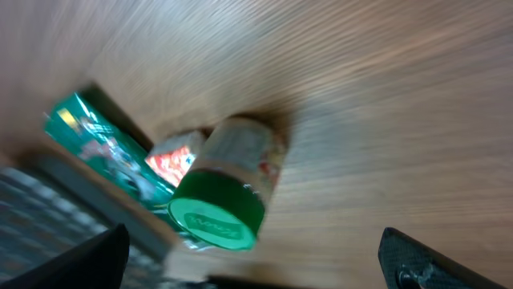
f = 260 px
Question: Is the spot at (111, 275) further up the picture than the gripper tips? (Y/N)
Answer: N

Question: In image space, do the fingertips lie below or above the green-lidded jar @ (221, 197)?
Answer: below

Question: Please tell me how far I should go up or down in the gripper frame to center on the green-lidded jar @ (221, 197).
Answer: down by 0.024 m

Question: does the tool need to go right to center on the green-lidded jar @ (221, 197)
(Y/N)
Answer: N

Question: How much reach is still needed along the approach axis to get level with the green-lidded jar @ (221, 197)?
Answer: 0.059 m

